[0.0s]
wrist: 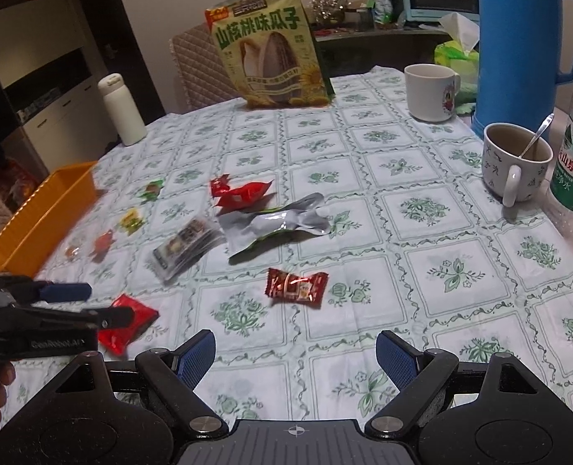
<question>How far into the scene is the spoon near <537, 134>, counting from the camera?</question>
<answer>approximately 25.8 centimetres</answer>
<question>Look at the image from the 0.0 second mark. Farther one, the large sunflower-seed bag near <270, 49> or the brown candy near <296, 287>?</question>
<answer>the large sunflower-seed bag</answer>
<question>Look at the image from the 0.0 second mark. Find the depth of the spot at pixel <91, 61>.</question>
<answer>approximately 234.2 centimetres</answer>
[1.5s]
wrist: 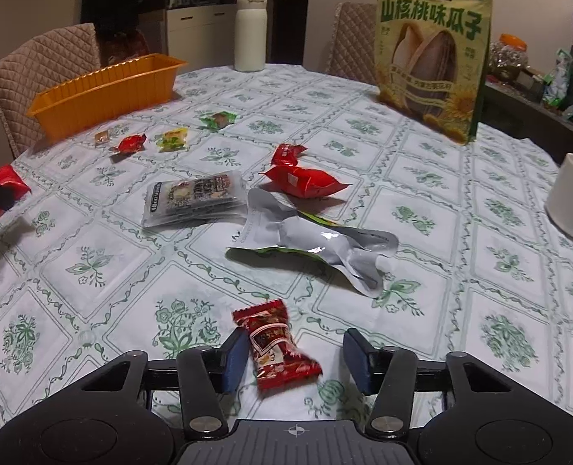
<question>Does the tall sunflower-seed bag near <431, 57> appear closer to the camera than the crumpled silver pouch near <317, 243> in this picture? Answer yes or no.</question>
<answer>no</answer>
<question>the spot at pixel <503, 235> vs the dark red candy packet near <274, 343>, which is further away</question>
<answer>the spot at pixel <503, 235></answer>
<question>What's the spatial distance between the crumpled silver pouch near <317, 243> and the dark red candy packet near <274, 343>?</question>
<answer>approximately 7.2 centimetres</answer>
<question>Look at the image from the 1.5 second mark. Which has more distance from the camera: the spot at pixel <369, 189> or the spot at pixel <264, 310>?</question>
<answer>the spot at pixel <369, 189></answer>
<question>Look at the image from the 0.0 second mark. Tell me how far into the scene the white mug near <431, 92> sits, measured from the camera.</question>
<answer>approximately 40.2 centimetres</answer>
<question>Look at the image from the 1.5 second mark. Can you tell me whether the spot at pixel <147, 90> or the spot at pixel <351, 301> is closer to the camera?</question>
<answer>the spot at pixel <351, 301></answer>
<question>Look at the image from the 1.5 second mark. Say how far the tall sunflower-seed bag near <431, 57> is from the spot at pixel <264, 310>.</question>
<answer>approximately 42.4 centimetres</answer>
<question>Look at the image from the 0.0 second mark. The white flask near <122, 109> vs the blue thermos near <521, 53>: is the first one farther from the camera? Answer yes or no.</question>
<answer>yes</answer>
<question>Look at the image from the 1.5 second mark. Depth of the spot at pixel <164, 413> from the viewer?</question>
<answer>approximately 13.0 centimetres</answer>
